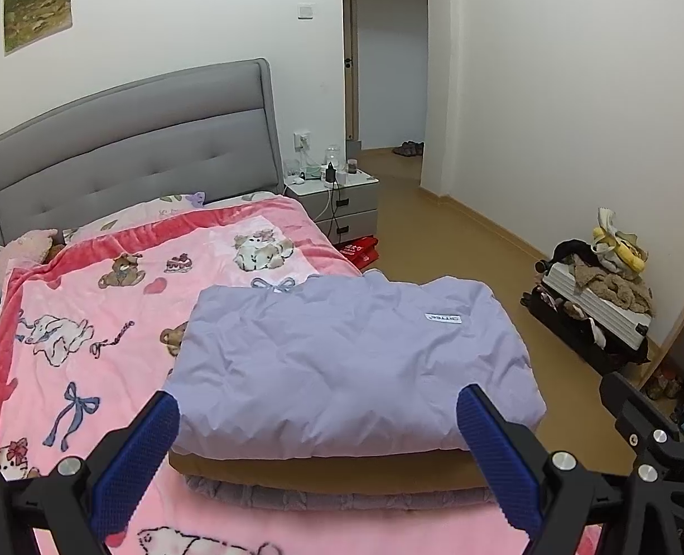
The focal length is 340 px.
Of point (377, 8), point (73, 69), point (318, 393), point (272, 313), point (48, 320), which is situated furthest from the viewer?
point (377, 8)

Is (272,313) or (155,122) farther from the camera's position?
(155,122)

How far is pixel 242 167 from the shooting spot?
164.2 cm

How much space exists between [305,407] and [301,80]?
187.8 centimetres

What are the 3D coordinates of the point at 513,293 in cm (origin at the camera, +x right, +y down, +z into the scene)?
(94.4, 7.4, 172.4)

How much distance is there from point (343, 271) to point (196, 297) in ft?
1.460

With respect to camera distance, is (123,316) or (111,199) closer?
(123,316)

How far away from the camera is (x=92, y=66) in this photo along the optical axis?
3.727 ft

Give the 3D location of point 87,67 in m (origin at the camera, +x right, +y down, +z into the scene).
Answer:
(-1.240, -1.101, 1.123)

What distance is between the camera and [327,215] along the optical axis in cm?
176.5

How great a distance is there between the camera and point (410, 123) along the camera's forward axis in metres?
3.698

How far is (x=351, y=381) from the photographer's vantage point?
371 millimetres

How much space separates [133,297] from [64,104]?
126.3cm

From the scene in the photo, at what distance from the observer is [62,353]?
2.239 feet

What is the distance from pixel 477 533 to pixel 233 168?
1.731m

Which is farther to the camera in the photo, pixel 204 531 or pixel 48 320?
pixel 48 320

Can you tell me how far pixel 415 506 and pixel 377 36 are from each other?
3.909 metres

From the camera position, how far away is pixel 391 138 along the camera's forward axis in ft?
12.314

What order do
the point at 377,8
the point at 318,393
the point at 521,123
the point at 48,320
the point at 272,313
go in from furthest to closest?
the point at 377,8, the point at 521,123, the point at 48,320, the point at 272,313, the point at 318,393

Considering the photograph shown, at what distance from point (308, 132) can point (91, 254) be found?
138.2 cm

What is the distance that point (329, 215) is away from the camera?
5.801 ft

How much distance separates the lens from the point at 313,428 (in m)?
0.345

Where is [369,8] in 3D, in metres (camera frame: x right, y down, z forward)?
(0.339, -2.847, 2.797)
